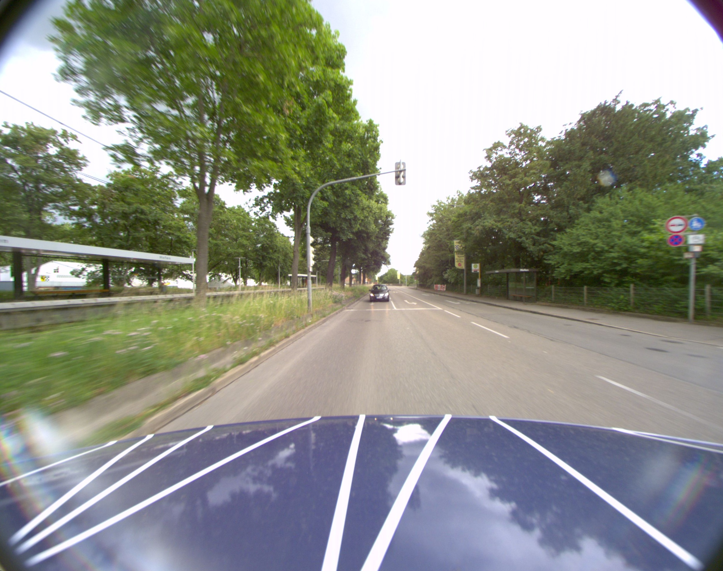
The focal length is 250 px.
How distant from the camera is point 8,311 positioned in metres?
10.4

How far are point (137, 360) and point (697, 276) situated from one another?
50.4 ft

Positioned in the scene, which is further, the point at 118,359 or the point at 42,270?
the point at 42,270

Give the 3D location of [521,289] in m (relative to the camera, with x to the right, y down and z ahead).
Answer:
(13.09, 0.07, 20.94)

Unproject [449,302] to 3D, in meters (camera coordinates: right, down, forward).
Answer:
(7.27, 1.23, 21.29)

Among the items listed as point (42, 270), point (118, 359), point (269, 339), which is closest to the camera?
point (118, 359)

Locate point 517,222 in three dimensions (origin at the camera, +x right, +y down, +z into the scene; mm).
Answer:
(11076, -4708, 18262)

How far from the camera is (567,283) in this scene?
1565 cm

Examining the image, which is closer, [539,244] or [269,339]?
[269,339]

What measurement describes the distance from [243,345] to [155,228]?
73.6ft

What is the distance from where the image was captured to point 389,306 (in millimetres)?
18605

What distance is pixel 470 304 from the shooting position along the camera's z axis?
19.7m

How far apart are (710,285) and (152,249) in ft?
120

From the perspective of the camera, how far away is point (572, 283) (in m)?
15.4

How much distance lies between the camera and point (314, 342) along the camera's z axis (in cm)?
757

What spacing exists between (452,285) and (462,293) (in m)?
10.3

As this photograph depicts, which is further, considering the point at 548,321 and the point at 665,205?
the point at 665,205

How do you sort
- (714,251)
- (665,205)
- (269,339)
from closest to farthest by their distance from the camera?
(269,339) → (714,251) → (665,205)

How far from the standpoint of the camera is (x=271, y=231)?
38495 mm

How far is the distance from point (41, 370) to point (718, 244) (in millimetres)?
17437

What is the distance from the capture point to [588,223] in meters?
13.4

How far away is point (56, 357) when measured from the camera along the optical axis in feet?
9.72

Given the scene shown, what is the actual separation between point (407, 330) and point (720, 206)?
15756mm
